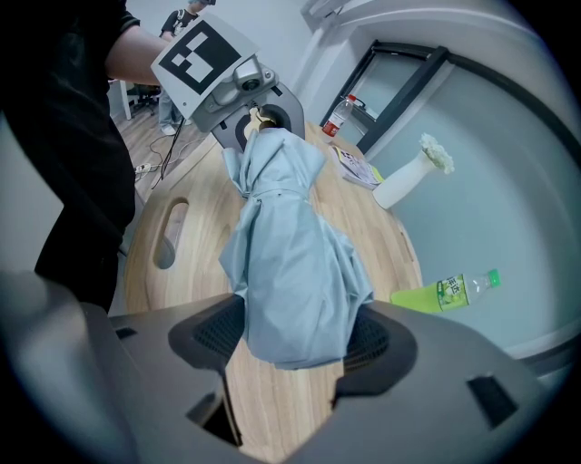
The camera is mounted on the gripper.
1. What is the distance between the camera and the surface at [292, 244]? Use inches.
3.3
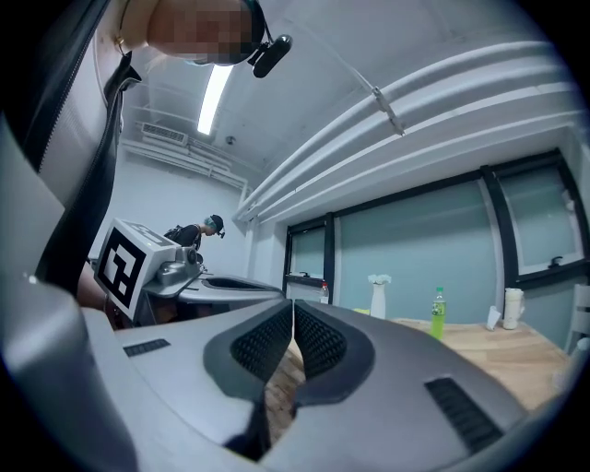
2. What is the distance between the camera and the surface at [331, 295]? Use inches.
60.2
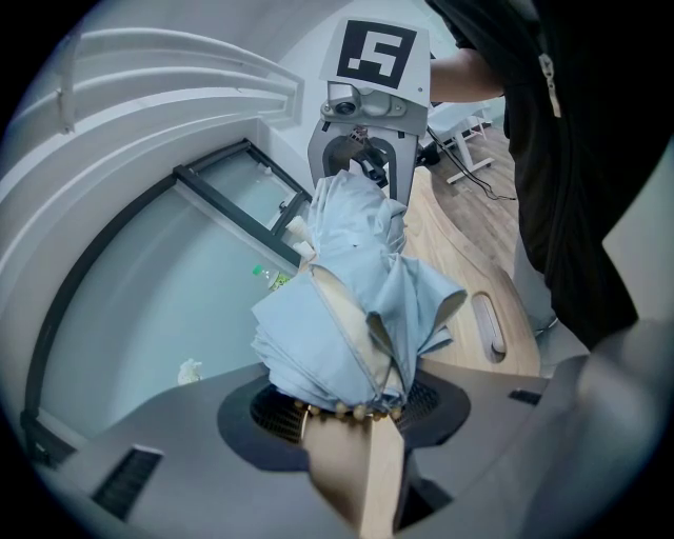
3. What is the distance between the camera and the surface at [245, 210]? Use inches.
45.9
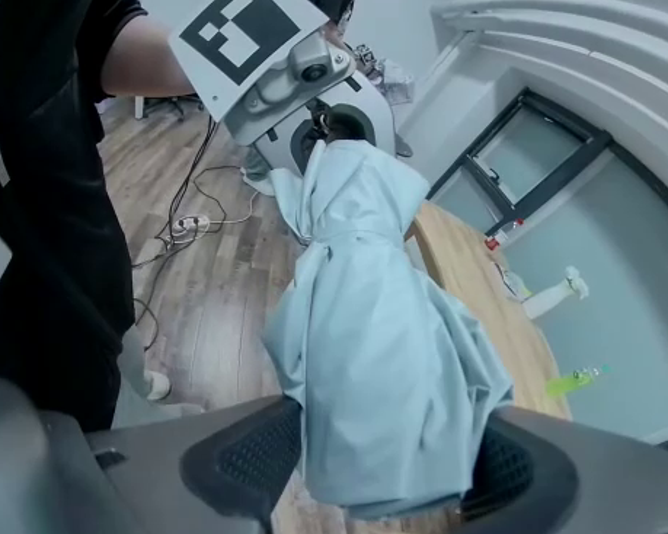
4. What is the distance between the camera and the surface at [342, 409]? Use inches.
2.6
